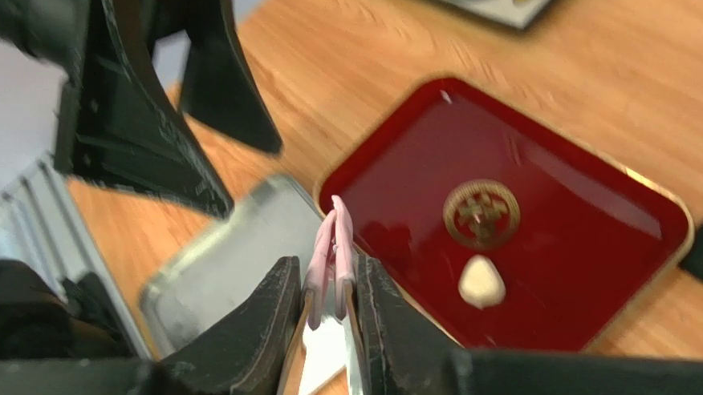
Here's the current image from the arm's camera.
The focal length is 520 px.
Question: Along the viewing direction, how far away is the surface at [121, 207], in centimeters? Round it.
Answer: 55 cm.

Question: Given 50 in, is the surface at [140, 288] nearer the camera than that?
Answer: Yes.

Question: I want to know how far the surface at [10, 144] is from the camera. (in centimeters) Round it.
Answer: 60 cm.

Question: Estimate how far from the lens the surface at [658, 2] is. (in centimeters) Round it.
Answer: 43 cm.

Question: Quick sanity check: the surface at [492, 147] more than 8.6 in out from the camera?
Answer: Yes.

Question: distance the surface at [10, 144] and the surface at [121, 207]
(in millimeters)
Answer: 188 mm.

